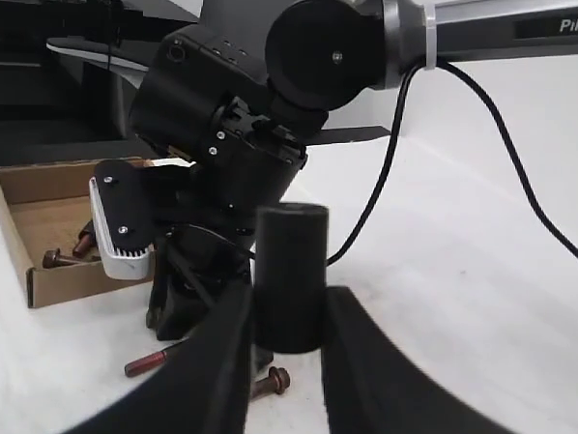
Compare the point at 549,240 with the point at 50,101: which one is closer to the camera?
The point at 549,240 is closer to the camera.
whats closer to the camera the point at 133,273 or the point at 257,31
The point at 133,273 is nearer.
Give the depth of the point at 331,146 relative to the camera.
It's roughly 84.8 cm from the lens.
The point at 143,400 and the point at 494,129: which of them is farther from the lens?
That would be the point at 494,129.
What distance is there between the point at 133,273 and the point at 331,146?
I'd say 61.0 cm.
